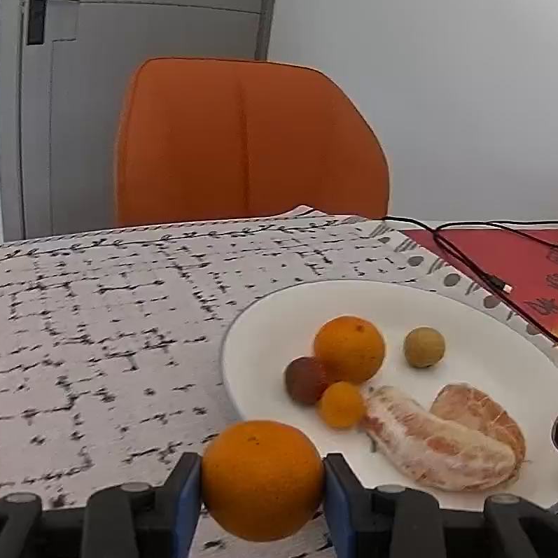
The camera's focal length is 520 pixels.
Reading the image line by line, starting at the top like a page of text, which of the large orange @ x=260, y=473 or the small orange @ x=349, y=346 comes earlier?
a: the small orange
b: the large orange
a
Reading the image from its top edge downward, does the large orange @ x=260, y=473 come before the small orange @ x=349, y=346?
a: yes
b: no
b
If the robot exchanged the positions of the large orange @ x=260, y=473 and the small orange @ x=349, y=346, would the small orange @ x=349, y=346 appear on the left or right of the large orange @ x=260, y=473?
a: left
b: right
a
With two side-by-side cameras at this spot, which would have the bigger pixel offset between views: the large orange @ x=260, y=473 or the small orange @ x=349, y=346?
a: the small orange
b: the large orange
b
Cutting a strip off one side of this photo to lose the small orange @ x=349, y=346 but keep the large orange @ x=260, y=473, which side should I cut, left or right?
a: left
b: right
b
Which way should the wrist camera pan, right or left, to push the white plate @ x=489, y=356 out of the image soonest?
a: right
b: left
b
